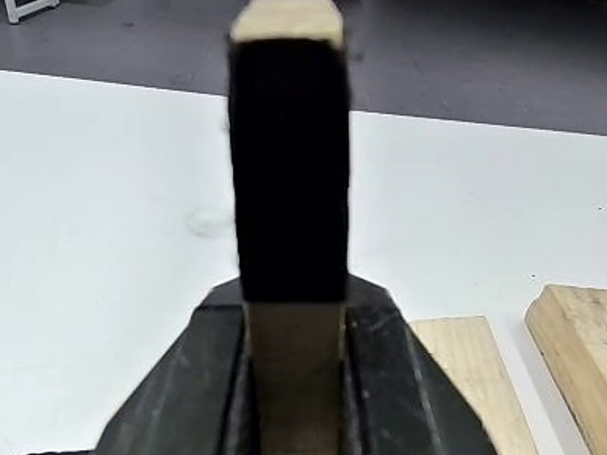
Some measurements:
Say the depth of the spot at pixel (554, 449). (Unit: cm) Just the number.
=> 18.3
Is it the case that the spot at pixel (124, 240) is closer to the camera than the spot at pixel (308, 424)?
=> no
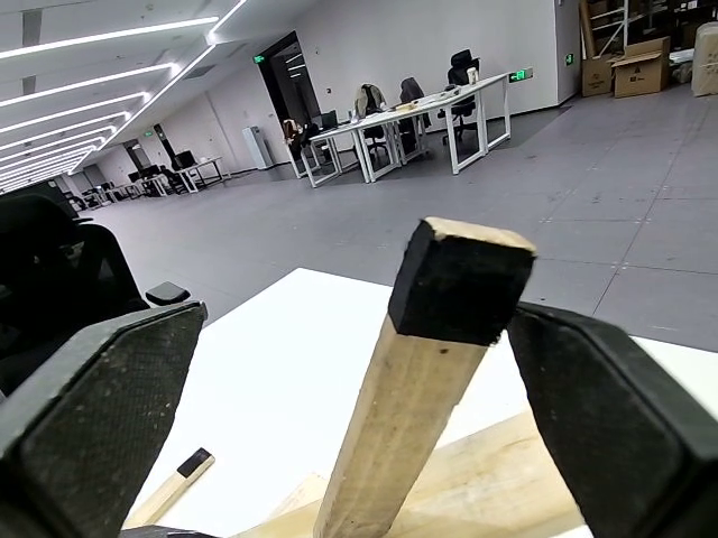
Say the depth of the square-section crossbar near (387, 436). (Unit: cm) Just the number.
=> 10.4
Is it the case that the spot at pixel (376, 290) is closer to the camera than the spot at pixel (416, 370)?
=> no
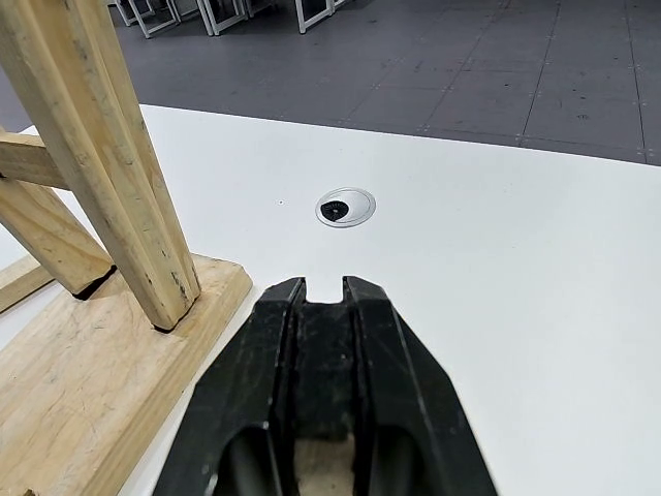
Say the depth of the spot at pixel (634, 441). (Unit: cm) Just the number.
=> 15.0
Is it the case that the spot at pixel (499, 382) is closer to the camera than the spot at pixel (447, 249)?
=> yes
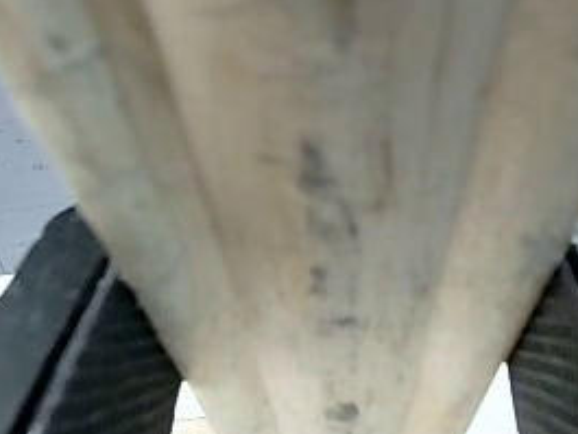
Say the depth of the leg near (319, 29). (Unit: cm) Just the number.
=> 5.7
